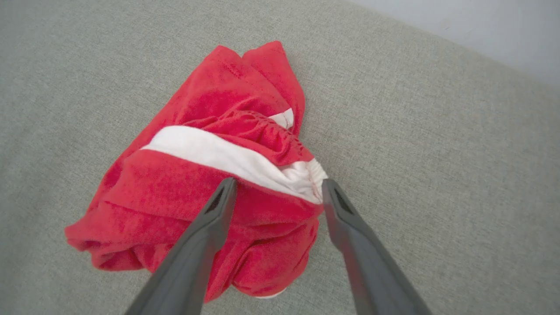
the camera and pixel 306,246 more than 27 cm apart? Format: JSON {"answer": false}
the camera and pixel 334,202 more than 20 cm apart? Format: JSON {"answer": false}
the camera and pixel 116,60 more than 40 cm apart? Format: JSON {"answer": false}
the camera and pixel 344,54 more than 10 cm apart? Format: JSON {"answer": true}
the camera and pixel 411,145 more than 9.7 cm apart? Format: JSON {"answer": true}
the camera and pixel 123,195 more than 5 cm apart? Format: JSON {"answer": true}
